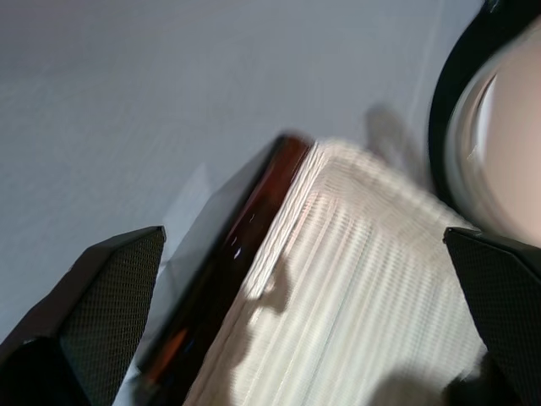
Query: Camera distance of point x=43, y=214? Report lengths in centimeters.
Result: 59.6
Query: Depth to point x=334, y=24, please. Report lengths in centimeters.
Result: 87.3
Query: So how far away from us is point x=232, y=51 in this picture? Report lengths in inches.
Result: 30.7
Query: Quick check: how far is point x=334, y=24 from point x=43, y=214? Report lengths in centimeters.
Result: 81.5
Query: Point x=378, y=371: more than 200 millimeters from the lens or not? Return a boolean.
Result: True
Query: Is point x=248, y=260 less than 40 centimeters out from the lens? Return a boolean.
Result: True
